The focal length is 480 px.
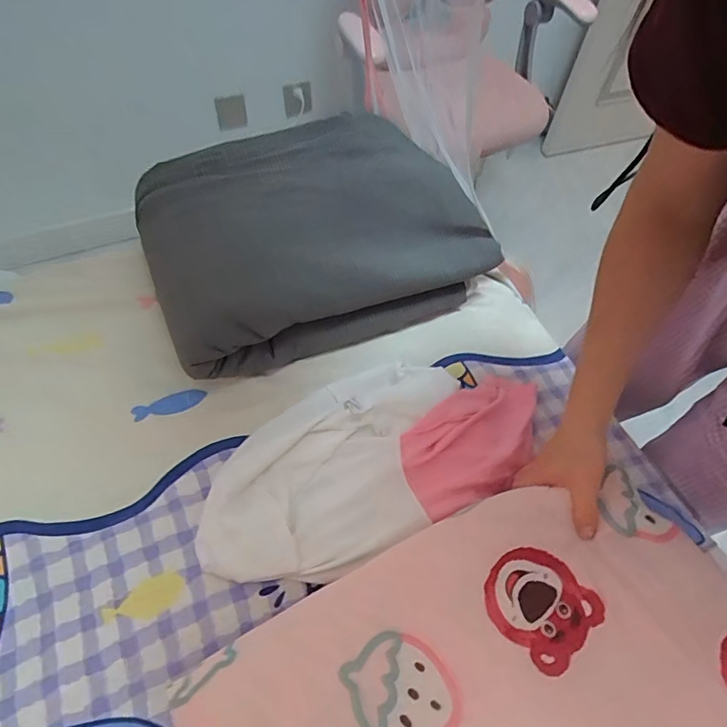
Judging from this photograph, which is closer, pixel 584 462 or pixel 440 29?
pixel 584 462

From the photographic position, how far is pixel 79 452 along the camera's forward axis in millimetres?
596

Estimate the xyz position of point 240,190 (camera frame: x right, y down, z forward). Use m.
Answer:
(-0.172, -0.242, 0.662)

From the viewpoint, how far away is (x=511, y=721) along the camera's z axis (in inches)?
15.35

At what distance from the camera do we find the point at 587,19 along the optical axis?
1.037m

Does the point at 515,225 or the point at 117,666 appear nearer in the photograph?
the point at 117,666

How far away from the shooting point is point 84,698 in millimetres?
458

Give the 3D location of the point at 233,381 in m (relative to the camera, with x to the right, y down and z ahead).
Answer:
(-0.174, 0.024, 0.636)

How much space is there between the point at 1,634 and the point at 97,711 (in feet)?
0.427

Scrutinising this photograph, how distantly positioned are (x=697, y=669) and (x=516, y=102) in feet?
4.176

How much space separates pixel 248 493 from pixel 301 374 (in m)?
0.188

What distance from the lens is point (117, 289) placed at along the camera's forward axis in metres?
0.729

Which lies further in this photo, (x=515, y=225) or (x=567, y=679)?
(x=515, y=225)

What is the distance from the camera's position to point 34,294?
2.233 ft

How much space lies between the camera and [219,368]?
60.1cm

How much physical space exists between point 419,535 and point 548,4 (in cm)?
125.9

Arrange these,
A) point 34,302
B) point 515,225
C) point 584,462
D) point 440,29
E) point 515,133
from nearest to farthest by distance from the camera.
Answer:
point 584,462
point 34,302
point 440,29
point 515,133
point 515,225

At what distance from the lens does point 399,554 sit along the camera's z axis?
0.469 m

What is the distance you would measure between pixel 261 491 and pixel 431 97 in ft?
3.038

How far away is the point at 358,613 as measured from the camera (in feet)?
1.424

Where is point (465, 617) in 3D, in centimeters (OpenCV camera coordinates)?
(9.3, 23.1, 43.3)

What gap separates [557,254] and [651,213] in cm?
179.7

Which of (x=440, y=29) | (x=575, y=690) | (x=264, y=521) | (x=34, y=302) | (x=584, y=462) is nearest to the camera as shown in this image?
(x=575, y=690)
